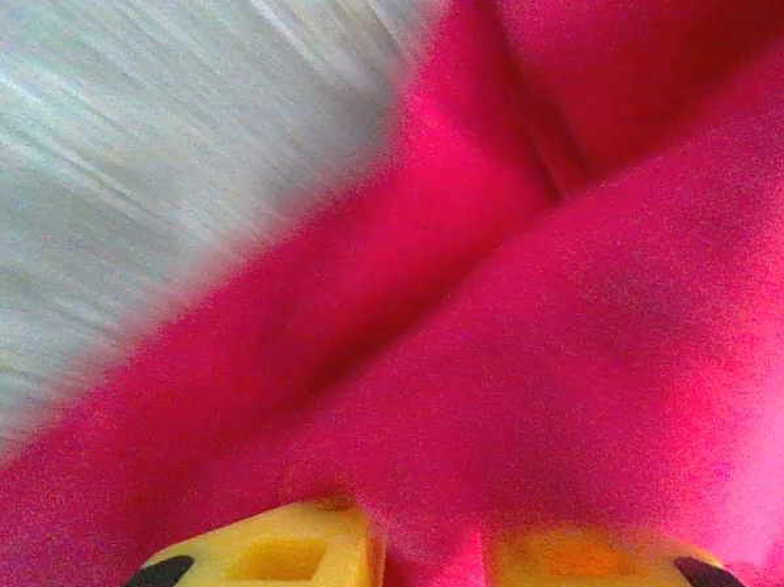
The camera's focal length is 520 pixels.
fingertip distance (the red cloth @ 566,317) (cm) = 4.2
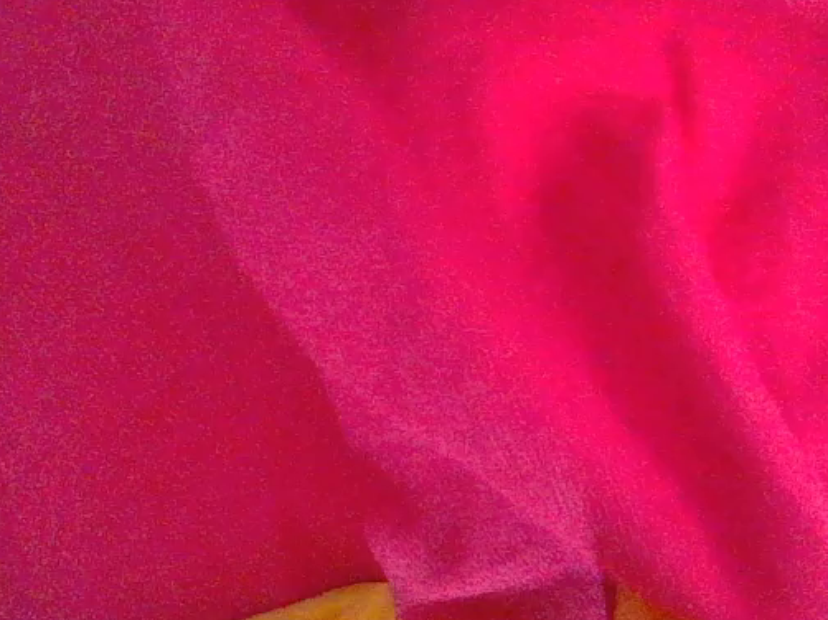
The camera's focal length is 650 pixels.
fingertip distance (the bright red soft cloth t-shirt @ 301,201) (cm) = 6.3
